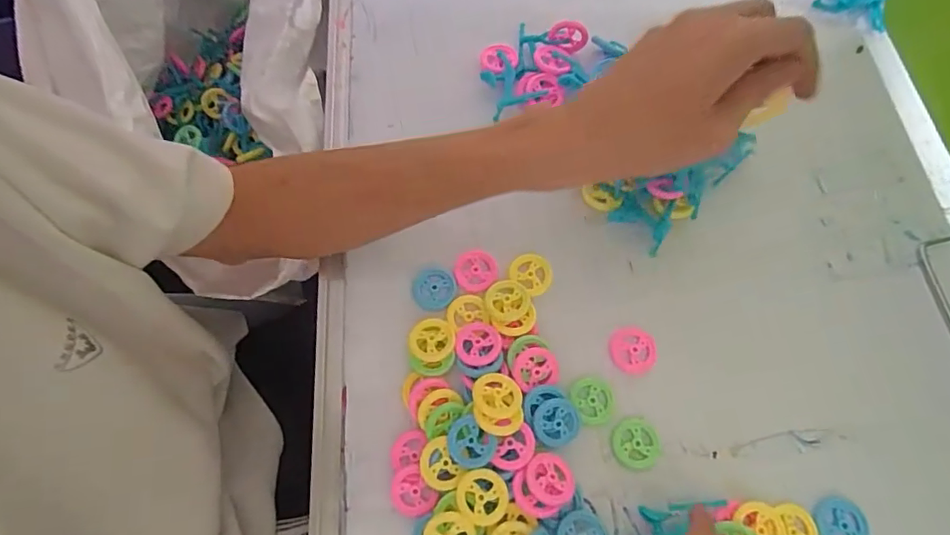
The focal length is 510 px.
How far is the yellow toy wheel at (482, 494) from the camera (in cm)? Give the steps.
Opposite edges: (482, 468), (482, 526)
Actual size ≈ 3.3 cm
Size in pixels = 526 - 468 = 58 px
Distance = focal length × actual size / size in pixels = 510 × 3.3 / 58 = 29.0 cm
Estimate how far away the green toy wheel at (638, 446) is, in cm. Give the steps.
Opposite edges: (635, 416), (636, 470)
Actual size ≈ 3.4 cm
Size in pixels = √((636 - 635)² + (470 - 416)²) = 54 px
Distance = focal length × actual size / size in pixels = 510 × 3.4 / 54 = 32.1 cm
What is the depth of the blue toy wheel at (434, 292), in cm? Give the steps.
Opposite edges: (411, 289), (457, 289)
Actual size ≈ 3.1 cm
Size in pixels = 457 - 411 = 46 px
Distance = focal length × actual size / size in pixels = 510 × 3.1 / 46 = 34.4 cm
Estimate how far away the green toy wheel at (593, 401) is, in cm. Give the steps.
Opposite edges: (591, 376), (591, 425)
Actual size ≈ 3.1 cm
Size in pixels = 425 - 376 = 49 px
Distance = focal length × actual size / size in pixels = 510 × 3.1 / 49 = 32.3 cm
